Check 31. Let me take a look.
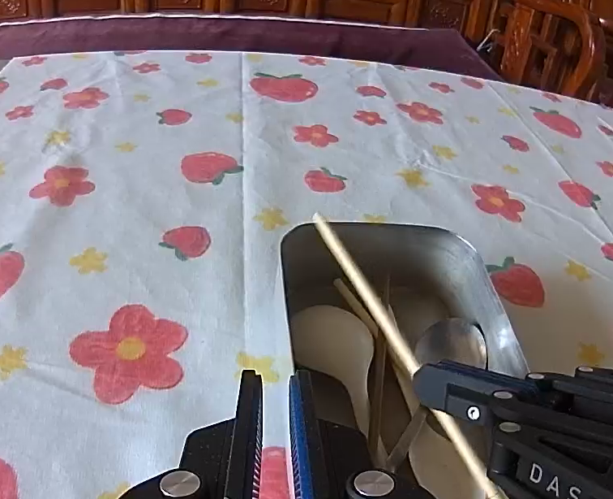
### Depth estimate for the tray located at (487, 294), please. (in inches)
11.0 inches

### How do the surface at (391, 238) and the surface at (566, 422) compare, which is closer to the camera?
the surface at (566, 422)

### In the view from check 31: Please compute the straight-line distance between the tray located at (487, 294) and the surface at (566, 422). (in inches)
5.7 inches

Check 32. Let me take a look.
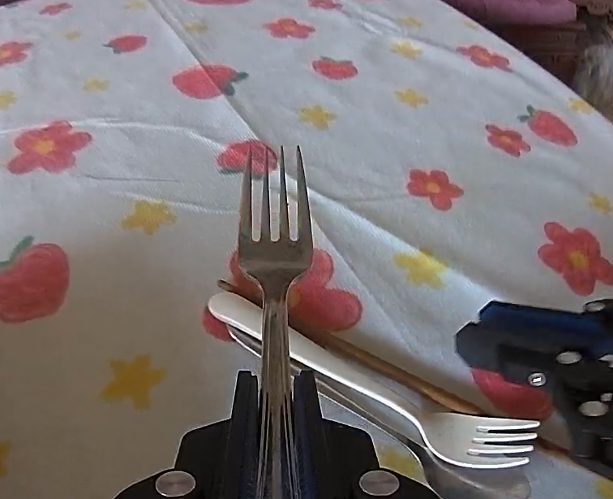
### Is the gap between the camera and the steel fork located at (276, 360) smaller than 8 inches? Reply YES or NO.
YES

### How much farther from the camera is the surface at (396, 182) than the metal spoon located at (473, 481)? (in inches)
4.5 inches

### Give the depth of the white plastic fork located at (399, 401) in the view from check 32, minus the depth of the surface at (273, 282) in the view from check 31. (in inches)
-5.2 inches

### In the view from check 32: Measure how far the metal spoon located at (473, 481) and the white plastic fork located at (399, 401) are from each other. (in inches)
1.8 inches

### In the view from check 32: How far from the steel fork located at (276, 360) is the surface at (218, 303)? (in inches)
3.7 inches

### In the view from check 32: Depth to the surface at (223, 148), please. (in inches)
11.7 inches

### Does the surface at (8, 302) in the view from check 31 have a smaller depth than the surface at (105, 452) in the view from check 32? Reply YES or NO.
NO

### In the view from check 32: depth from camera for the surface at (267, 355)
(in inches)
5.1 inches

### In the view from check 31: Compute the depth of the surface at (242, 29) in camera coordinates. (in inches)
41.4 inches

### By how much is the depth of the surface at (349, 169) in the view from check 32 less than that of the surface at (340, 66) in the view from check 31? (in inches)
13.7 inches

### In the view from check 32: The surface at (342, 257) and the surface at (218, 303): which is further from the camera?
the surface at (342, 257)

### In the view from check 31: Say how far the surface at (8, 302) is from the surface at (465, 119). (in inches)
20.5 inches

